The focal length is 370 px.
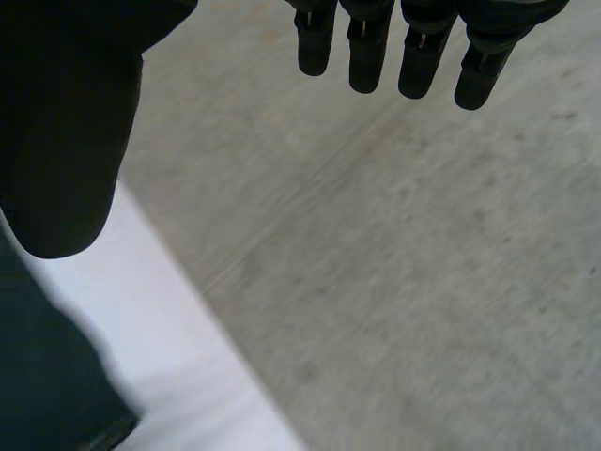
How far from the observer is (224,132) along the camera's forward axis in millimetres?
653

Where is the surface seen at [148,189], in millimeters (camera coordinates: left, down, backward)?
(276, -62, -688)

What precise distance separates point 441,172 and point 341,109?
18.5cm

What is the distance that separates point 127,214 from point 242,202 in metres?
0.205

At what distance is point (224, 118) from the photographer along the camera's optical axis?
658mm

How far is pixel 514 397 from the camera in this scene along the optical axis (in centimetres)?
45.6

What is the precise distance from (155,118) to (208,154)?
5.93 inches

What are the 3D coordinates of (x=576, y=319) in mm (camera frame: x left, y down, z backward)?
(-341, 119, -448)

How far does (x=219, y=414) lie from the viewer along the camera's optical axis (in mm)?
436

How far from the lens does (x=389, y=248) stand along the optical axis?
53.3 cm

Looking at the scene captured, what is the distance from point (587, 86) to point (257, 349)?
1.924 feet

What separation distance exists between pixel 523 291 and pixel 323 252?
0.887 feet

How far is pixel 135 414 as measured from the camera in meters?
0.344

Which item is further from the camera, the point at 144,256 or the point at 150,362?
the point at 144,256

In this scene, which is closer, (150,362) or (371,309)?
(150,362)

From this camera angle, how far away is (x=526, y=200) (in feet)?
1.591

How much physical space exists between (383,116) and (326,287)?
0.893ft

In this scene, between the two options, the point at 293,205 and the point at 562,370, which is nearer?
the point at 562,370

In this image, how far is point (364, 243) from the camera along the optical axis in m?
0.545

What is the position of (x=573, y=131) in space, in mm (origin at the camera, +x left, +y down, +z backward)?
(-361, -119, -479)

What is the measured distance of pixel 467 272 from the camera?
1.626 ft
